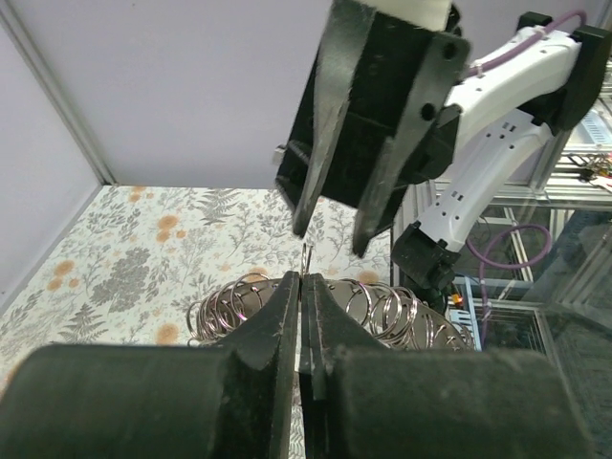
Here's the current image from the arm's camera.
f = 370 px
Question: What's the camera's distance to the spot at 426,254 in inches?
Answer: approximately 20.3 inches

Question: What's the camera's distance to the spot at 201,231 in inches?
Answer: approximately 30.8 inches

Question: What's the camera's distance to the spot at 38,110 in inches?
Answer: approximately 30.5 inches

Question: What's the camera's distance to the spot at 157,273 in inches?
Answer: approximately 28.2 inches

